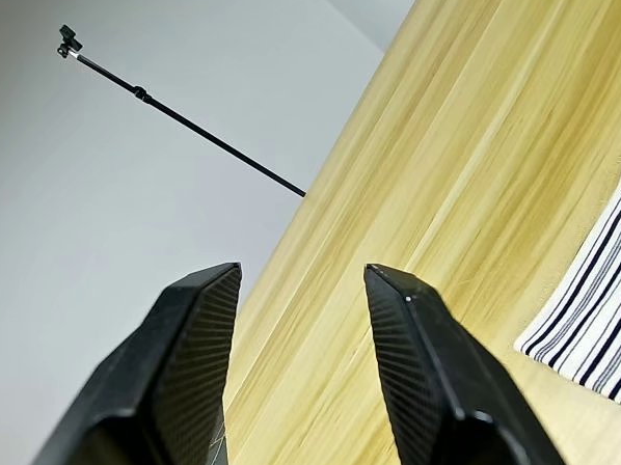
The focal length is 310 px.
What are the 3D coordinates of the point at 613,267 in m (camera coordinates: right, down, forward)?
(0.220, 0.025, 0.226)

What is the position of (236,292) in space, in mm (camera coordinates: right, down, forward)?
(-23, 18, 94)

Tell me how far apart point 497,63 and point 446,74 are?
12.8cm

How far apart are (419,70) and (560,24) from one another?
32.2cm

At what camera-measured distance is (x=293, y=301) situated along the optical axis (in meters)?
0.658

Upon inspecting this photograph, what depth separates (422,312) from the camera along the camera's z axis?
0.066 metres

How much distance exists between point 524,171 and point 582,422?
0.788 ft

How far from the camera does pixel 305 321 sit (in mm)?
571

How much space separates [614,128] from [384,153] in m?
0.389

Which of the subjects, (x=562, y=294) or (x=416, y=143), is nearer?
(x=562, y=294)

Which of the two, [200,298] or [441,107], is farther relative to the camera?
[441,107]

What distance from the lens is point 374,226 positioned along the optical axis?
53.3cm

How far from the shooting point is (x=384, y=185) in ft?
1.898

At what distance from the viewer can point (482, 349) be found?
5.9 cm

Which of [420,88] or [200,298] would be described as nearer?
[200,298]

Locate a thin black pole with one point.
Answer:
[184,119]

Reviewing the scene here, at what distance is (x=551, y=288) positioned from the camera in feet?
0.838

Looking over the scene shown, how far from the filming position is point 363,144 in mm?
765
